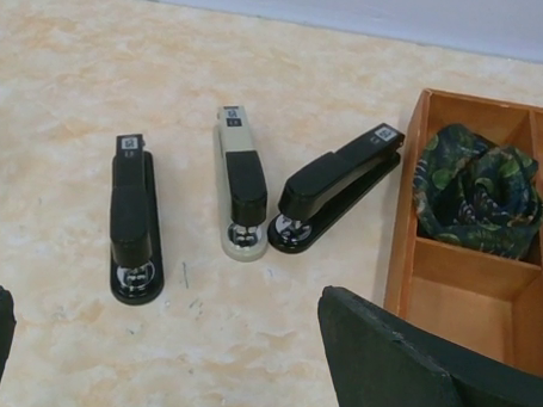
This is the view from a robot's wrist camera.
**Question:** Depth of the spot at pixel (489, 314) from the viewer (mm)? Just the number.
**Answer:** 397

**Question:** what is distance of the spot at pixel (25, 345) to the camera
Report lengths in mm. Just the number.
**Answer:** 348

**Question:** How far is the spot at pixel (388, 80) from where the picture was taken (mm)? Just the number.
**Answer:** 574

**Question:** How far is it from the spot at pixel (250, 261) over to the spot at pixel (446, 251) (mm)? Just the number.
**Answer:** 142

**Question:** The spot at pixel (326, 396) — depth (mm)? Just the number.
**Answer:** 350

